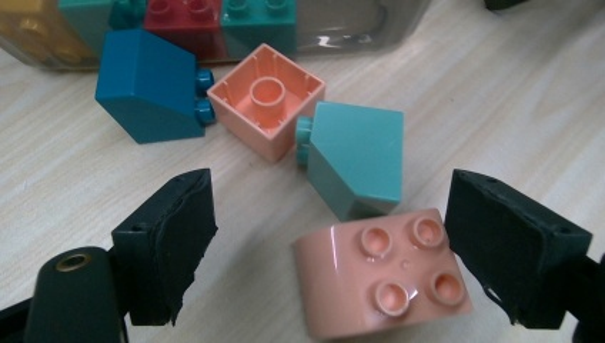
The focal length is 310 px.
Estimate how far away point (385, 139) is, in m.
0.098
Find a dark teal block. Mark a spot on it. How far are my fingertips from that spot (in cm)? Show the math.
Where the fingertips would meet: at (328, 192), depth ≈ 11.4 cm
Dark teal block: at (146, 83), depth ≈ 11.0 cm
Forward = object depth − fingertip depth = 11.0 − 11.4 = -0.4 cm
Right of the fingertips ≈ -6.5 cm
Down from the fingertips ≈ -3.9 cm
Straight-line distance = √(forward² + right² + down²) = √((-0.4)² + (-6.5)² + (-3.9)²) = 7.6 cm
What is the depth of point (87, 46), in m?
0.130
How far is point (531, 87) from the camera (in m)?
0.146
